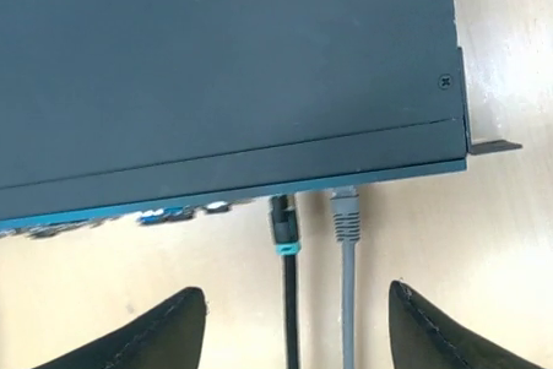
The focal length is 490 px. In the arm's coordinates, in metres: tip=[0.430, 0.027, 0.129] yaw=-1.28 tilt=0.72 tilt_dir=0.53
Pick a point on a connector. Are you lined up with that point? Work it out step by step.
Connector: pixel (281, 205)
Spot straight below the gripper: (342, 240)
Offset right in the image ≈ -0.026 m
Offset up in the image ≈ 0.019 m
Image right, in the arm's axes = (cos(yaw), sin(yaw)) = (cos(-1.28), sin(-1.28)) = (0.287, -0.958)
Image up, in the arm's axes = (-sin(yaw), cos(yaw)) = (0.958, 0.287)
Move = offset right × image right + offset up × image up = -0.026 × (0.287, -0.958) + 0.019 × (0.958, 0.287) = (0.011, 0.030) m
Goal = tip + move = (0.430, 0.027) + (0.011, 0.030) = (0.441, 0.057) m
Length of the move = √(0.011² + 0.030²) = 0.032 m
Lined up (within 0.02 m)? 0.032 ≥ 0.02, so no
